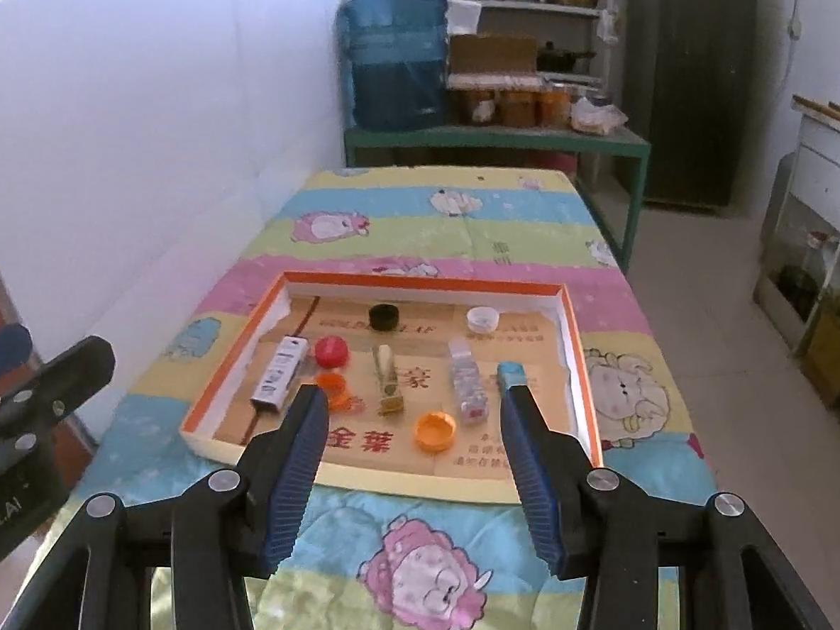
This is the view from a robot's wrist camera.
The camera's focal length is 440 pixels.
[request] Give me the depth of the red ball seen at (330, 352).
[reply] Approximately 37.4 cm.
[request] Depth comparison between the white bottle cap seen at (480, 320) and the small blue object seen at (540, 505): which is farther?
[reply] The white bottle cap.
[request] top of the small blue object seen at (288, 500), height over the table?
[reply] Approximately 19.3 cm.
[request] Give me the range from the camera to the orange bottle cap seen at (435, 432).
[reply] Approximately 31.5 cm.
